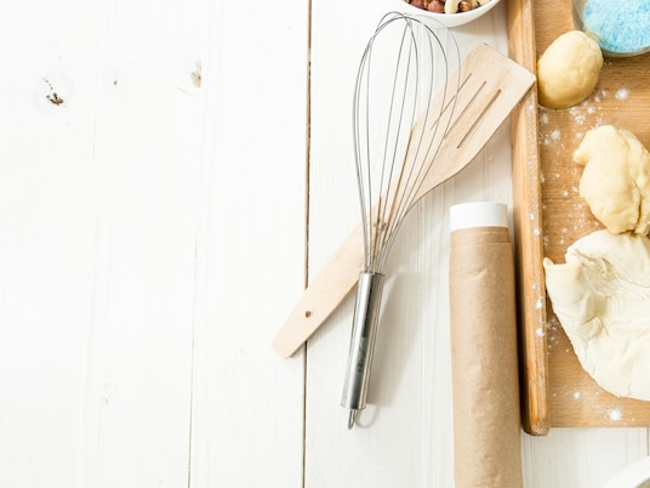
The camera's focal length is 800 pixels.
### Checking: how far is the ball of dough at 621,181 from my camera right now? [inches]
About 20 inches.

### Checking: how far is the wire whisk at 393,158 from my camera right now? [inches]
About 22 inches.

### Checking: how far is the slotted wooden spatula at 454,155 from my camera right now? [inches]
About 22 inches.

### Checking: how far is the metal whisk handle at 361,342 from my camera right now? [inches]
About 21 inches.

